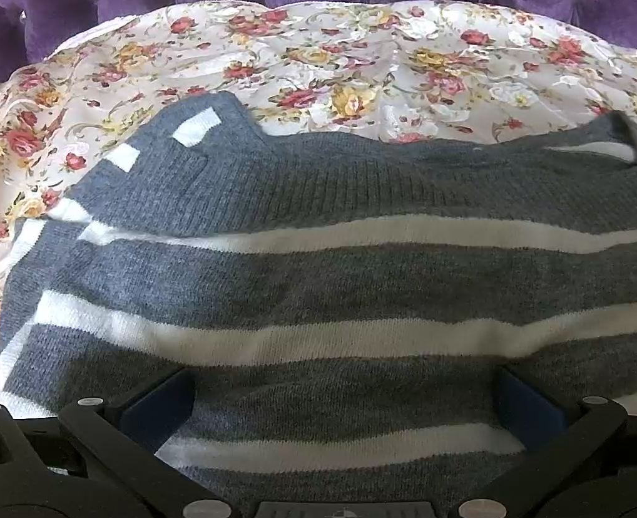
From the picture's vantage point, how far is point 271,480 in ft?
0.351

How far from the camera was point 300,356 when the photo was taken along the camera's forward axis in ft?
0.410

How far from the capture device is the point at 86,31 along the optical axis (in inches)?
15.39

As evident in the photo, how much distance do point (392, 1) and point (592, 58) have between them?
170mm

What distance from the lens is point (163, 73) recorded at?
294 millimetres

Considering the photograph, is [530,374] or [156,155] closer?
[530,374]

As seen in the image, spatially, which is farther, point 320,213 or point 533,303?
point 320,213

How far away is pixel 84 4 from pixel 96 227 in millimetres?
354

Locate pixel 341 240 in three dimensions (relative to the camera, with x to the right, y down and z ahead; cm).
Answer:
(0.7, -0.6, 15.1)

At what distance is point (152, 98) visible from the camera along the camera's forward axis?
268 mm

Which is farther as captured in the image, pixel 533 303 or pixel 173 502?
pixel 533 303

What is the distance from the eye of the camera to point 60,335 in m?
0.136

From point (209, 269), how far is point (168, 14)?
32.1cm

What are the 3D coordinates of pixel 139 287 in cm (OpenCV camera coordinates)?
(-6.0, 0.9, 14.8)

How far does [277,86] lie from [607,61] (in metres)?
0.256

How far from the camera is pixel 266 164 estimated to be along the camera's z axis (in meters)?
0.193

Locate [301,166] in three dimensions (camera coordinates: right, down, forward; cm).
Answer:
(-0.7, -3.8, 19.0)

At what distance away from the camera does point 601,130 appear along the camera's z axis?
0.711ft

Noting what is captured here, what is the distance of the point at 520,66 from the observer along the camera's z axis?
27.6cm

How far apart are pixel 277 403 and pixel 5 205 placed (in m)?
0.211

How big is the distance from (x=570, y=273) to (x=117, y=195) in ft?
0.596

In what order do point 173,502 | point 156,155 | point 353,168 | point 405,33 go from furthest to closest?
1. point 405,33
2. point 156,155
3. point 353,168
4. point 173,502

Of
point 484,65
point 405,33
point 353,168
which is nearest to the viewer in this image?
point 353,168
